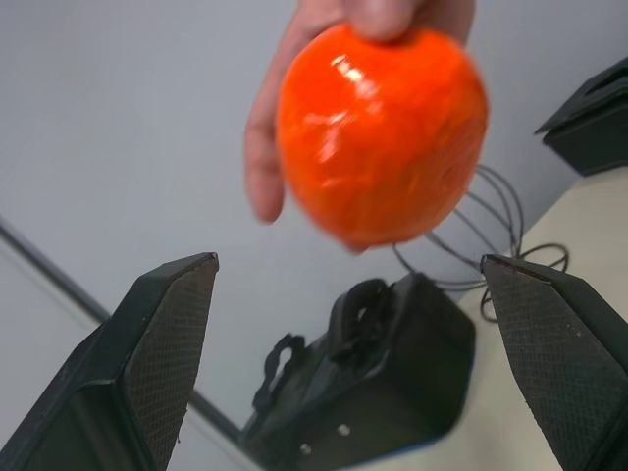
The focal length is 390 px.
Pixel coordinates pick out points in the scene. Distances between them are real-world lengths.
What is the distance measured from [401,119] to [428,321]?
1.196 feet

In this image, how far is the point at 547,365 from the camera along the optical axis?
7.6cm

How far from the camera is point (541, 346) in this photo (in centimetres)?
7.8

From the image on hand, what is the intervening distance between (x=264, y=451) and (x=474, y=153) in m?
0.504

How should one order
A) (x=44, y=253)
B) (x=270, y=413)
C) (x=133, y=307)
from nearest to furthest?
(x=133, y=307) → (x=270, y=413) → (x=44, y=253)

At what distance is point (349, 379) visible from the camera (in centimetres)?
39.4

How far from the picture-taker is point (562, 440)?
2.79 inches

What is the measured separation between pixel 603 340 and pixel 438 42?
3.19 inches

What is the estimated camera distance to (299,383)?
497 millimetres

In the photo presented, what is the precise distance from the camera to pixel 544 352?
7.7cm

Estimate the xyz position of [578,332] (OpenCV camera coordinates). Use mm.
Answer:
(46, 17, 67)

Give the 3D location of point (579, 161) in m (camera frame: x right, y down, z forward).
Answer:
(0.368, -0.102, 0.533)

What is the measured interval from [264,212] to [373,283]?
31.5 centimetres

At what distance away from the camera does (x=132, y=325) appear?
65 mm

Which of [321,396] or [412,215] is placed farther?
[321,396]

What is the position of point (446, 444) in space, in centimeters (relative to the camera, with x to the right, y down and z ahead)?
(13.2, 20.9, 38.2)

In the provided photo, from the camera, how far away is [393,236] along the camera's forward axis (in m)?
0.117

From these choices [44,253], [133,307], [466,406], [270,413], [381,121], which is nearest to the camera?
[133,307]

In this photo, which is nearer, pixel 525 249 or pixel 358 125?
pixel 358 125

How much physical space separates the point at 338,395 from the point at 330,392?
11mm

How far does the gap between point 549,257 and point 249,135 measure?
1.469 ft

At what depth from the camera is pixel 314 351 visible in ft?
1.777

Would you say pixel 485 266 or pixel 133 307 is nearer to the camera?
pixel 133 307
